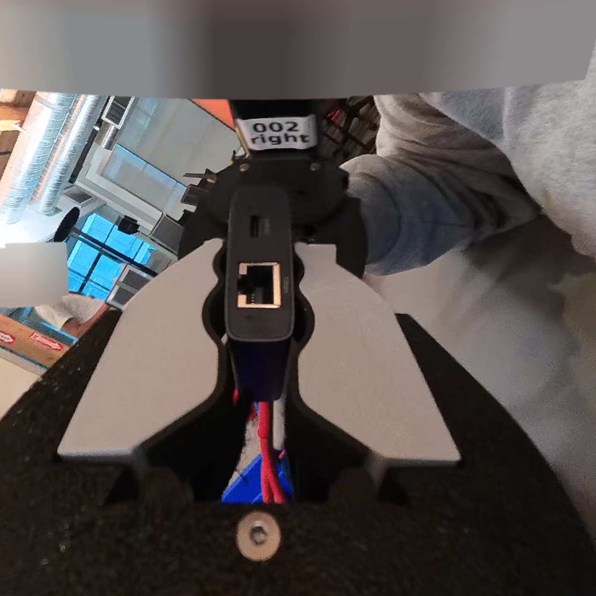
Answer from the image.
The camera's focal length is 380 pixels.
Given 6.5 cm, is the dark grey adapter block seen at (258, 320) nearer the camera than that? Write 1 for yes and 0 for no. 0
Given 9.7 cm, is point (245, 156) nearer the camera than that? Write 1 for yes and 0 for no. 0
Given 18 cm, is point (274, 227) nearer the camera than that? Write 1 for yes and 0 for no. 1
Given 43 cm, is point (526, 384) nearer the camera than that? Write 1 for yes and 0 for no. 1
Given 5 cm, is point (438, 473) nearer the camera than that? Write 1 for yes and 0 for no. 0
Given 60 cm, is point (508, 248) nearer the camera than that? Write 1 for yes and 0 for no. 1
